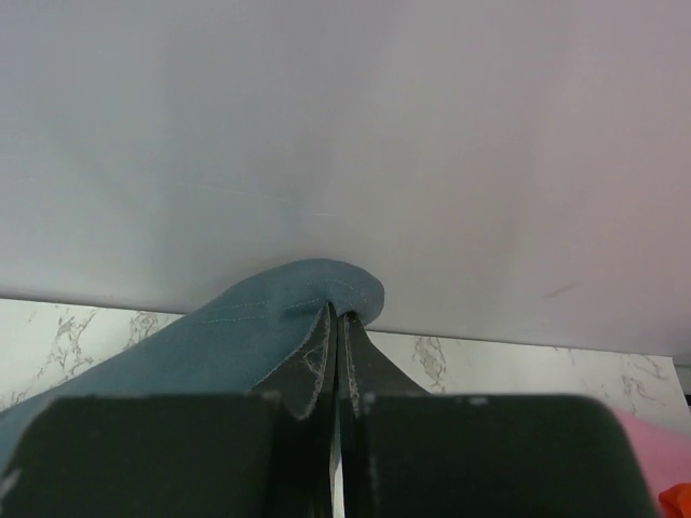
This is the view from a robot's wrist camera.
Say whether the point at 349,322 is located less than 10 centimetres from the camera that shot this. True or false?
False

